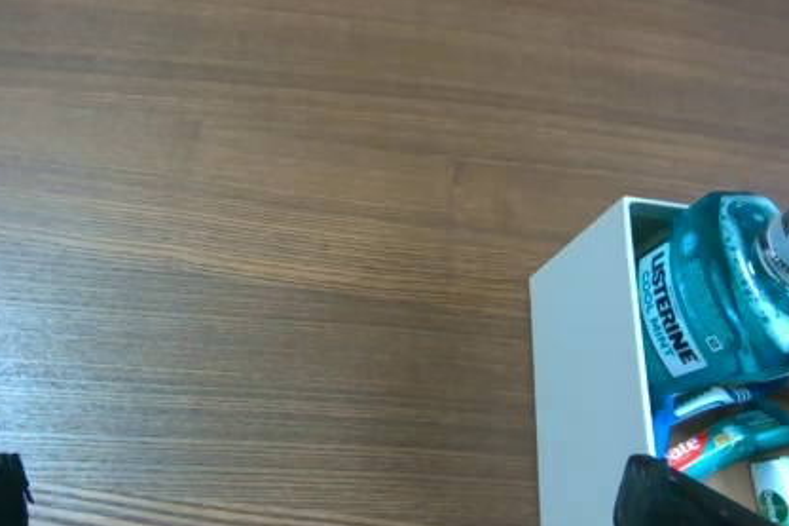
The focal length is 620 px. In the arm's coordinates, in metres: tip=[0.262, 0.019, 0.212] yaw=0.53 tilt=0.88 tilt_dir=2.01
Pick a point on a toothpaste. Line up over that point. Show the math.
Toothpaste: at (765, 428)
Going straight down, the gripper lands at: (270, 524)
Gap right in the picture ≈ 0.264 m
Gap up in the picture ≈ 0.048 m
Picture right, in the arm's axes = (cos(yaw), sin(yaw)) = (cos(0.53), sin(0.53)) = (0.863, 0.506)
Picture up, in the arm's axes = (-sin(yaw), cos(yaw)) = (-0.506, 0.863)
Move = gap right · picture right + gap up · picture up = 0.264 · (0.863, 0.506) + 0.048 · (-0.506, 0.863) = (0.204, 0.175) m
New position = tip + move = (0.262, 0.019) + (0.204, 0.175) = (0.466, 0.194) m
Distance to move = √(0.204² + 0.175²) = 0.269 m
Lined up before moving (within 0.02 m)? 0.269 ≥ 0.02, so no
